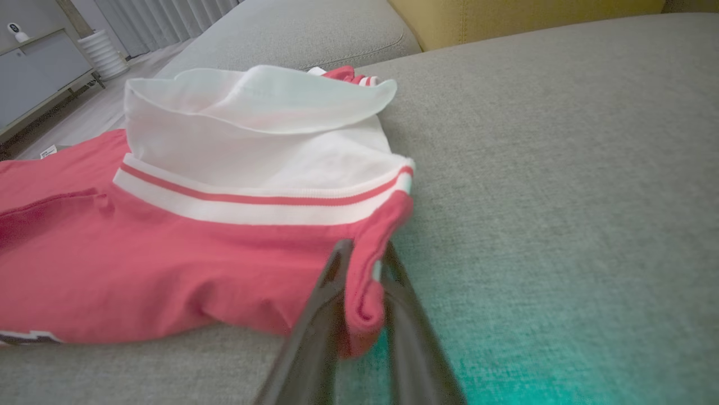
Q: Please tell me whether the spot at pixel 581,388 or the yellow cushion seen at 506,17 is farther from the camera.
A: The yellow cushion seen at 506,17, I'd say.
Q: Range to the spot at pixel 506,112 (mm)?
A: It's about 149 mm away.
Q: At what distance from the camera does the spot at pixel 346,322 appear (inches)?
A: I'd say 2.9 in.
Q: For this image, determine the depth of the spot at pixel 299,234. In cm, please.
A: It's about 10.4 cm away.
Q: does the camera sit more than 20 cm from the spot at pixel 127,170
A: no
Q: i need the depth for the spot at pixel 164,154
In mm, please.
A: 135 mm or so.
